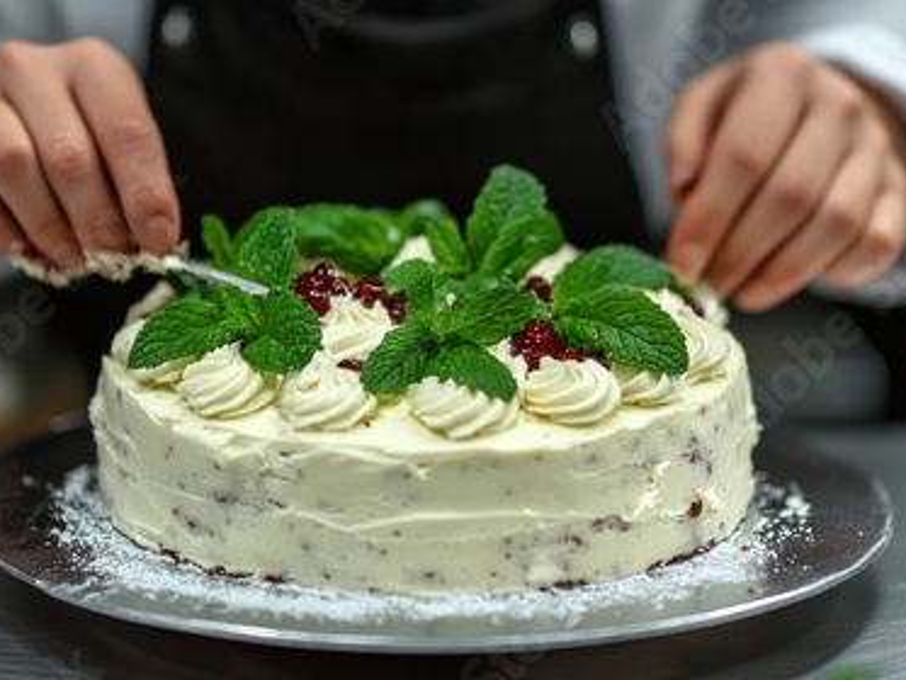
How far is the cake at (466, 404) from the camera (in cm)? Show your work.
Edges: (97, 463), (744, 353)
Actual span ≈ 20.8 cm
Span in the image = √((744 - 97)² + (463 - 353)²) = 656 px
Focal length ≈ 1990 px
Depth = focal length × actual span / span in the image = 1990 × 20.8 / 656 = 63.1 cm
